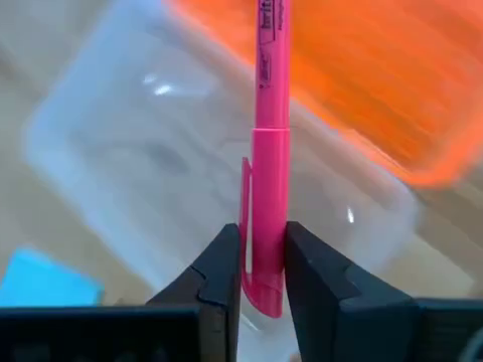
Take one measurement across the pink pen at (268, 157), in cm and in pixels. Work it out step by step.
Physical size ≈ 1.1 cm
Edges: (251, 157), (288, 159)
Size in pixels = √((288 - 251)² + (159 - 157)²) = 37 px
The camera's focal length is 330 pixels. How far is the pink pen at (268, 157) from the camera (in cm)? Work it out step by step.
Depth = focal length · physical size / size in pixels = 330 · 1.1 / 37 = 9.8 cm
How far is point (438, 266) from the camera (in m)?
0.197
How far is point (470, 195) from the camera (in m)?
0.196
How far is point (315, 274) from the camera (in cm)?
7.0
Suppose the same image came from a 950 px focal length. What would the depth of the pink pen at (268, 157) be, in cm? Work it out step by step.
Depth = focal length · physical size / size in pixels = 950 · 1.1 / 37 = 28.2 cm
